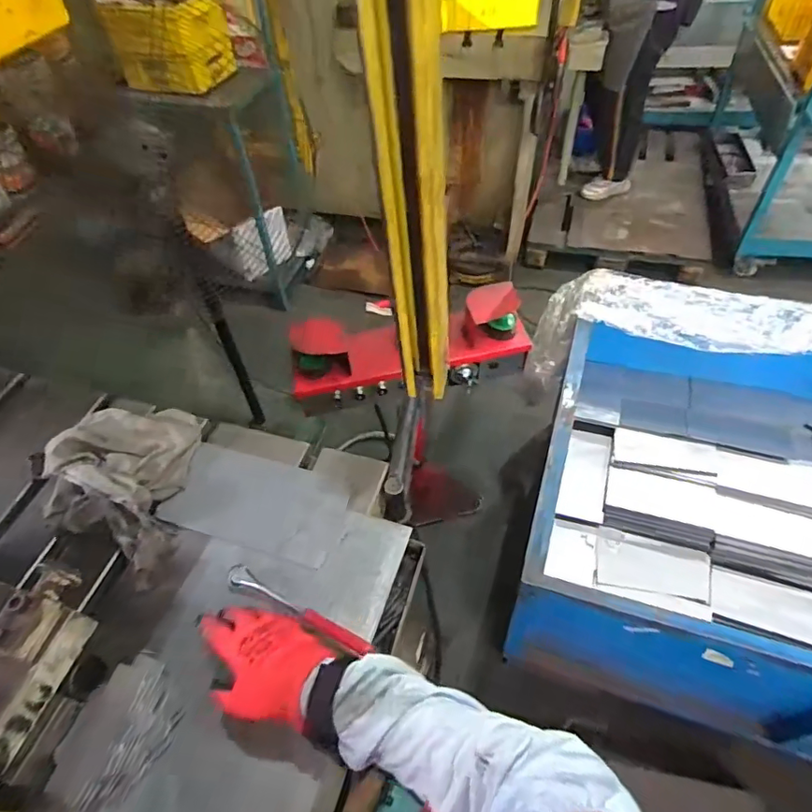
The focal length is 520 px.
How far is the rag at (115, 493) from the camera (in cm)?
73.5
